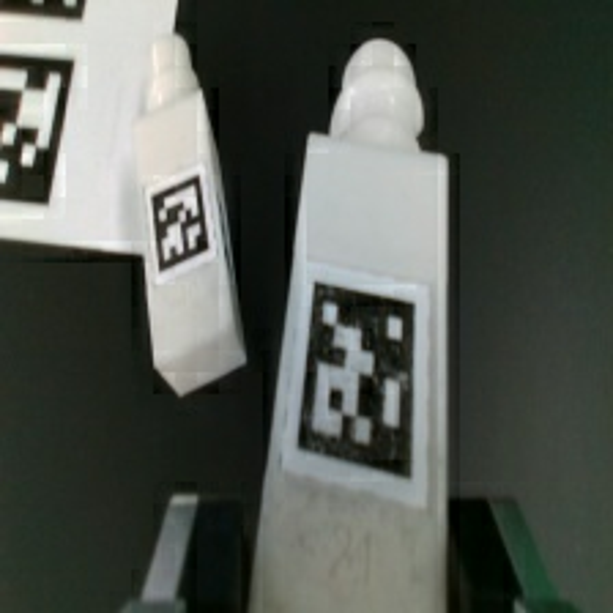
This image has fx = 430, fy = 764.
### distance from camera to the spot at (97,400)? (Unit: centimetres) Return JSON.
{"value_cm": 18.8}

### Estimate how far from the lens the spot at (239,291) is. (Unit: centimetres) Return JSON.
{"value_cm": 19.7}

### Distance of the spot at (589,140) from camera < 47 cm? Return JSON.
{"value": true}

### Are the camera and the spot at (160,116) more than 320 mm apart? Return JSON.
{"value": false}

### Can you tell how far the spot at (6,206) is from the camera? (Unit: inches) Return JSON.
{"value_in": 8.1}

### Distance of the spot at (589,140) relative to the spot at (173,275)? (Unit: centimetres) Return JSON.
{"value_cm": 19.5}

